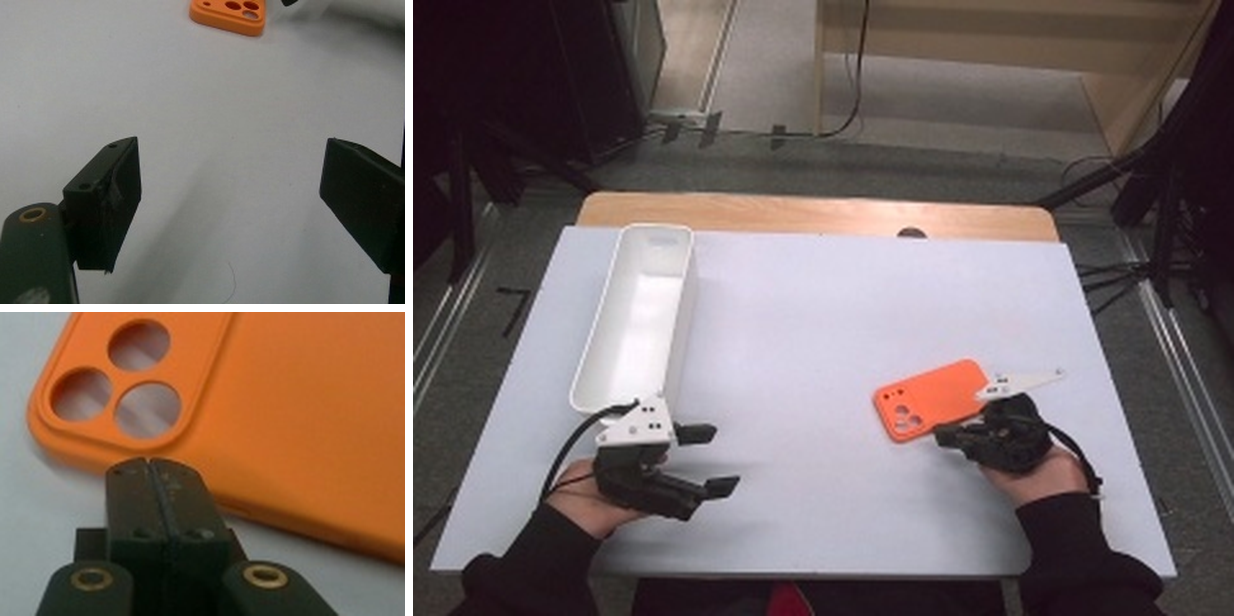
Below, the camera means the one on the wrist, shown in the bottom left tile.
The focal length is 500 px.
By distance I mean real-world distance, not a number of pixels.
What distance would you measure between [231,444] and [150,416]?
0.082 ft

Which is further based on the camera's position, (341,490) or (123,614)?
(341,490)

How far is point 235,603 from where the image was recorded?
7.2cm

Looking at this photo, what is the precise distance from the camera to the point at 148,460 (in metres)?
0.123

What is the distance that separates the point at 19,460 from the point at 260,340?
71 millimetres

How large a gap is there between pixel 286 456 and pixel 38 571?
0.217ft

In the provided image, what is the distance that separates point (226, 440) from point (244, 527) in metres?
0.021

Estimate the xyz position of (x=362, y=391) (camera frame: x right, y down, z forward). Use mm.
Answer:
(36, -16, 127)

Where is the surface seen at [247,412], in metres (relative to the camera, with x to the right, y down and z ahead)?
(0.010, -0.012, 0.127)

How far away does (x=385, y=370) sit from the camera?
129 millimetres

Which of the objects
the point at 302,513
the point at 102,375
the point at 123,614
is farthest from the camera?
the point at 102,375

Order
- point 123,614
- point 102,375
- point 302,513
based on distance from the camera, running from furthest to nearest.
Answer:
point 102,375
point 302,513
point 123,614

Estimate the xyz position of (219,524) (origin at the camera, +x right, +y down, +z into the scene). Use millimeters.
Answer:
(3, 10, 86)

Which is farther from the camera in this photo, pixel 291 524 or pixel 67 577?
pixel 291 524

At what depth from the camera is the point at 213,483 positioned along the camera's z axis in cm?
12.0

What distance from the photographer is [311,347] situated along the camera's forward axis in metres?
0.134

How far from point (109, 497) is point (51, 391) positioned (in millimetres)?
52

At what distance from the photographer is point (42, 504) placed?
0.127 metres

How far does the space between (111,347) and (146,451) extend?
0.115 feet

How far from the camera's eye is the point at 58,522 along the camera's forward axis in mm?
124

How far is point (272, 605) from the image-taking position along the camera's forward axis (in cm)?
7.1

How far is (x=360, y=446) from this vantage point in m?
0.121
